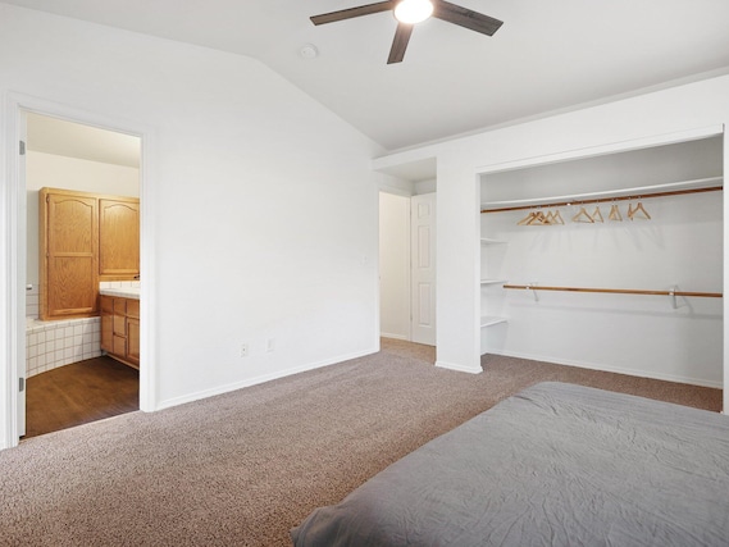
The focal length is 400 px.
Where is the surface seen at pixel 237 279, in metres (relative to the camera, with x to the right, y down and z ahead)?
(-1.14, 0.06, 3.56)

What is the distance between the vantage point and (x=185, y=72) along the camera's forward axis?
3195 mm

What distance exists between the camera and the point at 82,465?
2.20m

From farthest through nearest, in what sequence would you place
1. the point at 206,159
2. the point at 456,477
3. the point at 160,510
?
1. the point at 206,159
2. the point at 160,510
3. the point at 456,477

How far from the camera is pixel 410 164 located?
4.69m

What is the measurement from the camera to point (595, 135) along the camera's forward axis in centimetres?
337

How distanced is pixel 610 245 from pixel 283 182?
3.39 m

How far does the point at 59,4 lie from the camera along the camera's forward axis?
8.12ft

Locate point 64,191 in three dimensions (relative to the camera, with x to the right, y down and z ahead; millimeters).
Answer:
(-3390, -926, 4455)

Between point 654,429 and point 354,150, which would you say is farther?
point 354,150

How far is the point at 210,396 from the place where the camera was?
335 centimetres

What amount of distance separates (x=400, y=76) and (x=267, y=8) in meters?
1.29

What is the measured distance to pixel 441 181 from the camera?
430 cm

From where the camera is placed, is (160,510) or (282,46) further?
(282,46)

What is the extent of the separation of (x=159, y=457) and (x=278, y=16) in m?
3.12

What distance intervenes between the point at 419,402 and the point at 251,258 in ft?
6.40

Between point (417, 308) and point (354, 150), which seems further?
point (417, 308)

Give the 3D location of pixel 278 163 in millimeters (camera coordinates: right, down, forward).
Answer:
(-843, -1080, 3902)

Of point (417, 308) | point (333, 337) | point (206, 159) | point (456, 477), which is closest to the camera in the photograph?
point (456, 477)

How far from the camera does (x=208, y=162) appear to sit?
3354 mm

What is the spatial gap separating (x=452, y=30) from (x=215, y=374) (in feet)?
11.0

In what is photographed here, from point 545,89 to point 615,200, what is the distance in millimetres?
1408

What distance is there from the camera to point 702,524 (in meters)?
0.94
